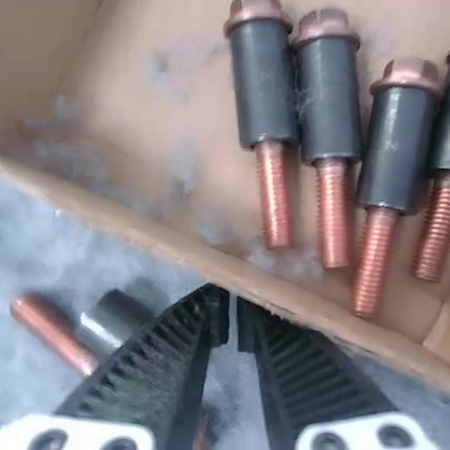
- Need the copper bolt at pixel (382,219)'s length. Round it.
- 3 cm
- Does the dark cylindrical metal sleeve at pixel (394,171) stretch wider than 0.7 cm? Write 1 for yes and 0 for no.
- 1
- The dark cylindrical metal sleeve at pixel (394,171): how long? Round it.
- 4 cm
